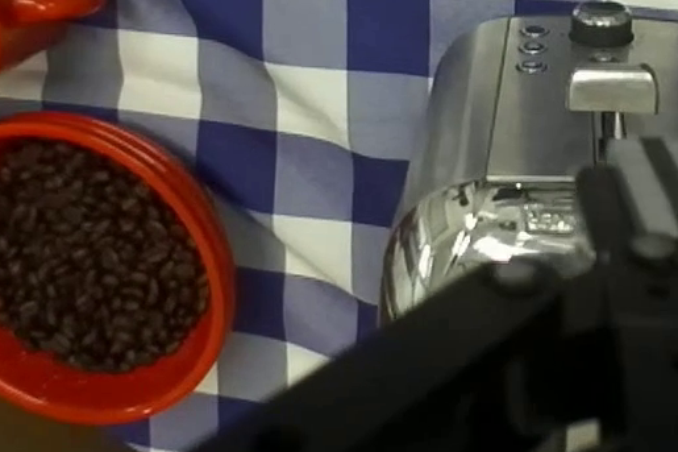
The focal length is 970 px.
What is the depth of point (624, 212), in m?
0.148
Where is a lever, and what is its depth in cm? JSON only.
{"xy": [611, 87], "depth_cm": 30.9}
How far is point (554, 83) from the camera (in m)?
0.363
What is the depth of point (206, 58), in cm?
48.3
